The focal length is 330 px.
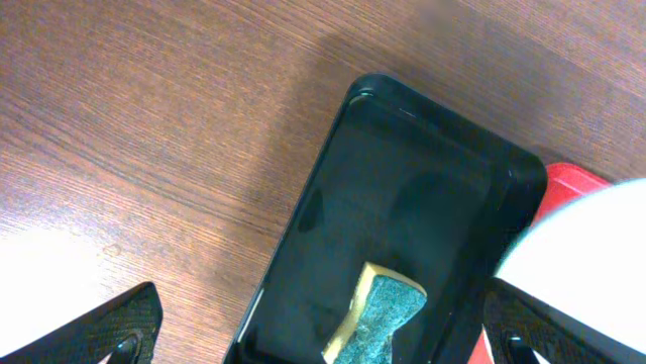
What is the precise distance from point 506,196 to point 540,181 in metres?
0.035

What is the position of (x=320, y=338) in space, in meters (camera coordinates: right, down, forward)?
(-0.003, 0.138, 0.291)

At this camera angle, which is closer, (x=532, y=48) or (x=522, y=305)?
(x=522, y=305)

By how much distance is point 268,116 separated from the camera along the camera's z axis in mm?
281

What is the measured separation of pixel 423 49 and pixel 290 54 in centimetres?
12.1

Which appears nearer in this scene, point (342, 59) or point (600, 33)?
point (342, 59)

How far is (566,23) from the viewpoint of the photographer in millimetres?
317

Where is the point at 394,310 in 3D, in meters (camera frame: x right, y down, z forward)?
(0.058, 0.106, 0.270)

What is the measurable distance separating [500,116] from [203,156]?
0.900 feet

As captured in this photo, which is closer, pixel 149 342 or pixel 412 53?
pixel 149 342

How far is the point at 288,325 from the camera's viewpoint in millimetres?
286

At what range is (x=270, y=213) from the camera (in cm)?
28.4

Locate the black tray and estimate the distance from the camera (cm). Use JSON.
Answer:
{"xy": [404, 182], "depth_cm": 29.5}

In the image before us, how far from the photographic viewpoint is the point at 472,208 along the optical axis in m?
0.305

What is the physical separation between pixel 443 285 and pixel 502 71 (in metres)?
0.210

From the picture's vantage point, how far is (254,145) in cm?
28.0

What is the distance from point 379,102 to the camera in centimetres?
28.7

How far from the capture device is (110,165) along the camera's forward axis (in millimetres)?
265
